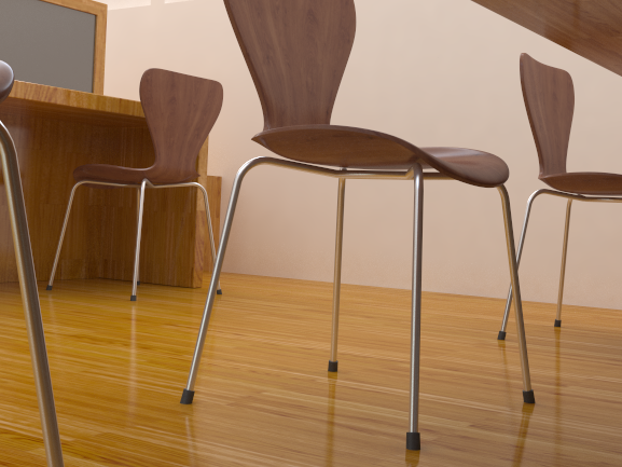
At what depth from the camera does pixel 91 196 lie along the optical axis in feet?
11.3

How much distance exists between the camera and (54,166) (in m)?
3.29

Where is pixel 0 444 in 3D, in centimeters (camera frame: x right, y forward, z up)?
(-36, 109, -24)

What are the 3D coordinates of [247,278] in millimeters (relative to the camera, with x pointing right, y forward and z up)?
(-256, 3833, -181)

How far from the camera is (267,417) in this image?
1314mm

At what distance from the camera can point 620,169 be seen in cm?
327

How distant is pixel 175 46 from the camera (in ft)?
14.2

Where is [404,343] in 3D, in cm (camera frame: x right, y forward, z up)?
(21, 215, -24)

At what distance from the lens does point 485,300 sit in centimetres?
337

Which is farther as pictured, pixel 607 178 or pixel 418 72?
pixel 418 72

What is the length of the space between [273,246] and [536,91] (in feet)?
5.99

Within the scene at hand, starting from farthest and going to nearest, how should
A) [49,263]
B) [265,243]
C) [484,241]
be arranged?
[265,243]
[484,241]
[49,263]

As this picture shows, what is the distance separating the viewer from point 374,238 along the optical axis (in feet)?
12.3

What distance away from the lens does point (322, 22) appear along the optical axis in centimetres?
161

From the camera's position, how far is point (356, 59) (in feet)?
12.5

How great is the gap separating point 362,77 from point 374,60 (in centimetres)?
8

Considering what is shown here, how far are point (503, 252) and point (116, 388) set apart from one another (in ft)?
7.42

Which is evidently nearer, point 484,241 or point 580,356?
point 580,356

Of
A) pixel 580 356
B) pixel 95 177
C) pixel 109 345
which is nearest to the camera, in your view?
pixel 109 345

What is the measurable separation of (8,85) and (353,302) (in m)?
2.43

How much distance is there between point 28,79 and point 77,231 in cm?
57

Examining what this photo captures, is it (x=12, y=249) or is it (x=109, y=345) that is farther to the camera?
(x=12, y=249)

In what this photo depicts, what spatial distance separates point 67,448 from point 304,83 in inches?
28.3
